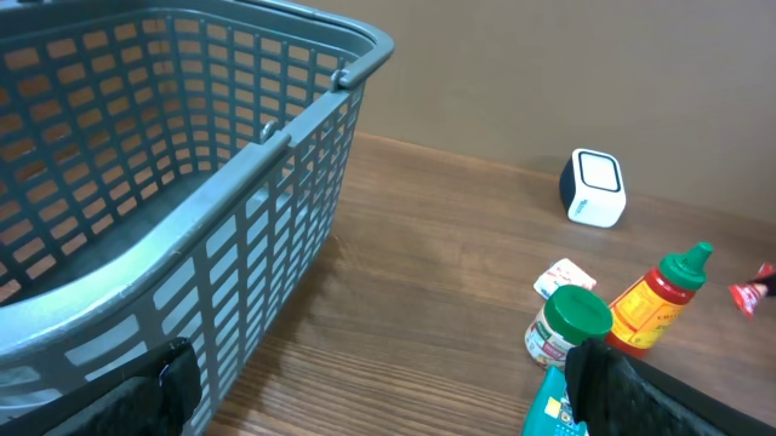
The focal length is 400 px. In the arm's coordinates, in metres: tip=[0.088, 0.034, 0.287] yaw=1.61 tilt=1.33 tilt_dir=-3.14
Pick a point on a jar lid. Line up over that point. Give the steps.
Jar lid: pixel (577, 314)
Spot straight below the gripper: below the picture
Gap right in the picture ≈ 0.240 m
Gap up in the picture ≈ 0.205 m
Picture right, in the arm's axes = (cos(yaw), sin(yaw)) = (cos(1.61), sin(1.61)) = (-0.039, 0.999)
Picture up, in the arm's axes = (-sin(yaw), cos(yaw)) = (-0.999, -0.039)
Move = gap right * picture right + gap up * picture up = 0.240 * (-0.039, 0.999) + 0.205 * (-0.999, -0.039) = (-0.214, 0.232) m
Target = tip + move = (0.088, 0.034) + (-0.214, 0.232) = (-0.126, 0.266) m
Length of the move = sqrt((-0.214)^2 + 0.232^2) = 0.316 m
Lined up already (within 0.02 m)? 0.316 >= 0.02, so no
